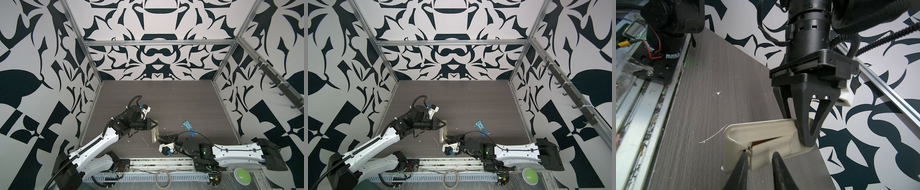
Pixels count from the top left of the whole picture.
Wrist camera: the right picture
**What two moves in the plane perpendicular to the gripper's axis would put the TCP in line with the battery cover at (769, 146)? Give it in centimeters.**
0.9 cm to the right / 0.1 cm up

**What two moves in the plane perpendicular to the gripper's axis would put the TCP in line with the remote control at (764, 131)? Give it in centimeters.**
0.4 cm to the right / 1.2 cm up

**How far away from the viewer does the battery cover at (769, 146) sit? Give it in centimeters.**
10.2 cm

